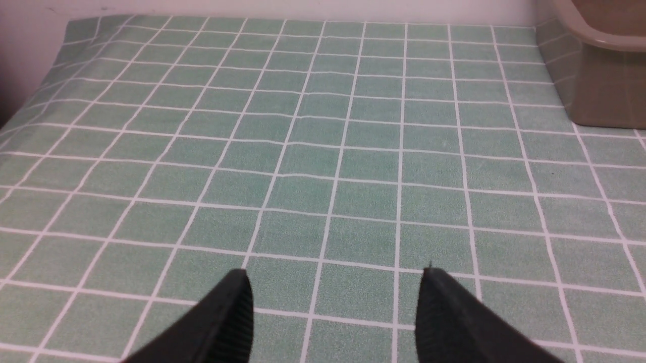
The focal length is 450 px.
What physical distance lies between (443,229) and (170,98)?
0.28m

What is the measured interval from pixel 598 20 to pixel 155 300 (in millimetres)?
538

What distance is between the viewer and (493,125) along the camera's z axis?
39.3 cm

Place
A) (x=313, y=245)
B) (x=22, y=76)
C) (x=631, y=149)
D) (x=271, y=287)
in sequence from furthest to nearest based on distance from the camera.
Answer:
(x=22, y=76) → (x=631, y=149) → (x=313, y=245) → (x=271, y=287)

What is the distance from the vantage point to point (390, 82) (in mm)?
448

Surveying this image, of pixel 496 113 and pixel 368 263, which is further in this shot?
pixel 496 113

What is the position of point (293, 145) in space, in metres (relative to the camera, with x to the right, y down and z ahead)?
(-0.026, -0.034, 0.377)

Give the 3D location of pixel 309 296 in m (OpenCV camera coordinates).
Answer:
(-0.009, 0.065, 0.272)

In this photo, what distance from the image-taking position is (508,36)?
0.51 meters

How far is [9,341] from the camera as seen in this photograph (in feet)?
0.83

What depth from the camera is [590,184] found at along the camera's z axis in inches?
13.28

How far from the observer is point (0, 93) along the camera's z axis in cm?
70.4

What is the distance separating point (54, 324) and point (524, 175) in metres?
0.33

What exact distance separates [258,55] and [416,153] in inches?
8.87

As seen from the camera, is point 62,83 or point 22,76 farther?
point 22,76

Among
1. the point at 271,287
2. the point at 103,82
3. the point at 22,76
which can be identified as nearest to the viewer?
the point at 271,287

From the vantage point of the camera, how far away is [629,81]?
1.143 feet

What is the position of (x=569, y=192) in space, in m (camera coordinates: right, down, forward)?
(0.177, 0.004, 0.331)

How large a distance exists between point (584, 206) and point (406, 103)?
0.566 ft

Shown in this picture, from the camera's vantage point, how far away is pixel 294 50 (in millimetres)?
500

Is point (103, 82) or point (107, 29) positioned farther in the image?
point (107, 29)

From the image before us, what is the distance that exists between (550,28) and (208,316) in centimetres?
44.4

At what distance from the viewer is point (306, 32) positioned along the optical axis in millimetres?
532
